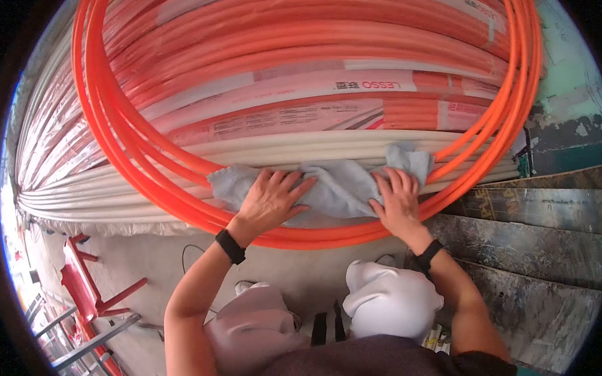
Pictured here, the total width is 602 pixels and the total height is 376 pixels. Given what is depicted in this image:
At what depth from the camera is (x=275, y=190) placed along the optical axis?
363mm

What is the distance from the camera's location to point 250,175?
36.9 cm

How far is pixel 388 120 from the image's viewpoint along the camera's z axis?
42.3 cm

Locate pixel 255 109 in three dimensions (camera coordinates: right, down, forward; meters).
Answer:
(-0.096, -0.164, 0.399)

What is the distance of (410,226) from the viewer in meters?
0.357

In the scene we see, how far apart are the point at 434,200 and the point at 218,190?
0.516 meters

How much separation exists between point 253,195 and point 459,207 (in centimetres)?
57.7

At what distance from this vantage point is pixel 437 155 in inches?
15.48

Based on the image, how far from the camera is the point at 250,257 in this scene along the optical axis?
60.4 centimetres

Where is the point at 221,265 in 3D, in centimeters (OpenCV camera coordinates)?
(-13.2, 12.5, 29.8)

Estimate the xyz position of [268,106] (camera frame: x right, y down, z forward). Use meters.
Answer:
(-0.068, -0.169, 0.399)

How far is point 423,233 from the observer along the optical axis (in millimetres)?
344

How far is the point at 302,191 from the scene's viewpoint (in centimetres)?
38.8

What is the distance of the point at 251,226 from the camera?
0.344 meters

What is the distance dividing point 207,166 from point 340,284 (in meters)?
0.508
